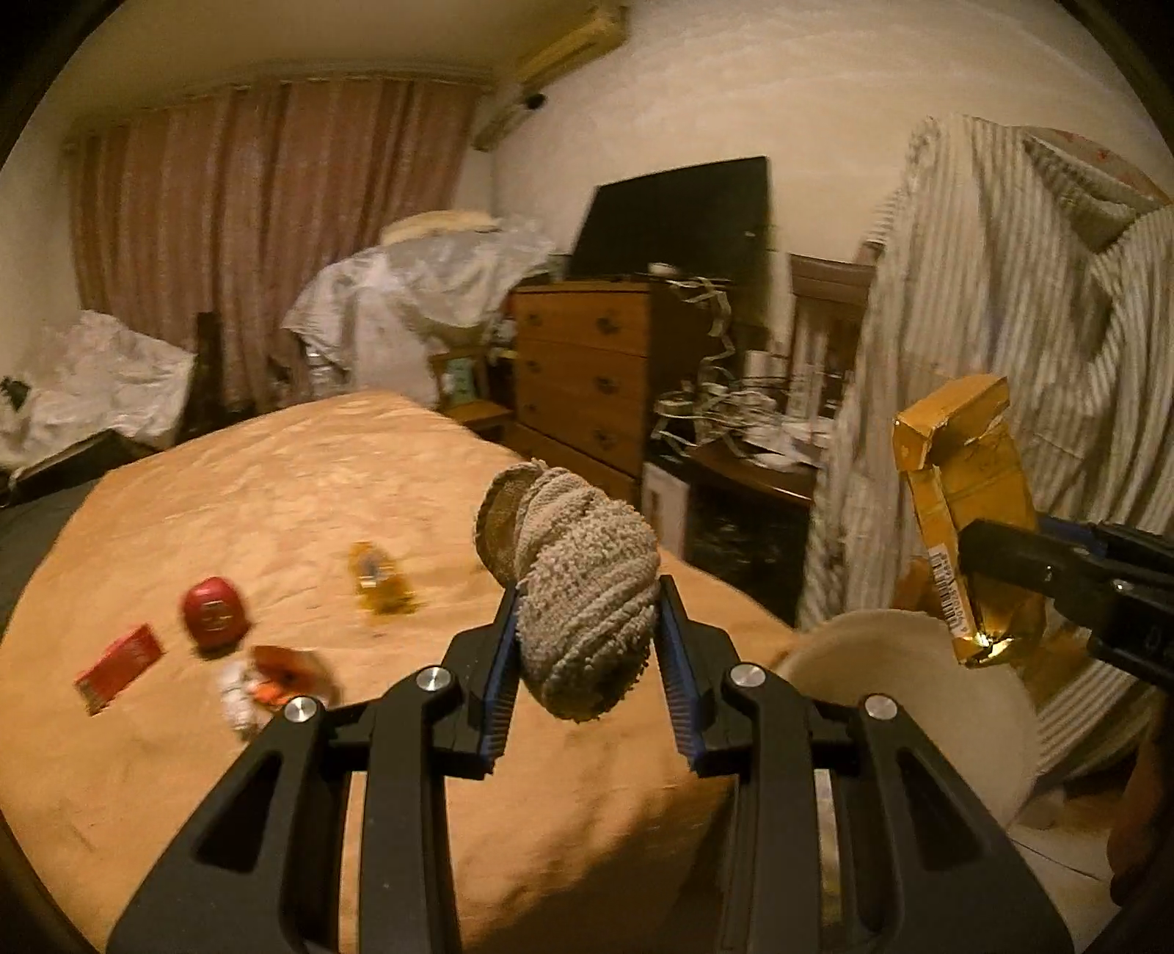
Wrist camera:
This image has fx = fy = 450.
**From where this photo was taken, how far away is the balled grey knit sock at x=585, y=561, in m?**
0.104 m

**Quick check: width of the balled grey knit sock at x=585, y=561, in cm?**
3.6 cm

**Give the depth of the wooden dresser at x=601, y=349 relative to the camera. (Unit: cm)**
142.5 cm

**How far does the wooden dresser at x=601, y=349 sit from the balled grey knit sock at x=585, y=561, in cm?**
139.9 cm

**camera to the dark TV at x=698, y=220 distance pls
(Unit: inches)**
53.3 in

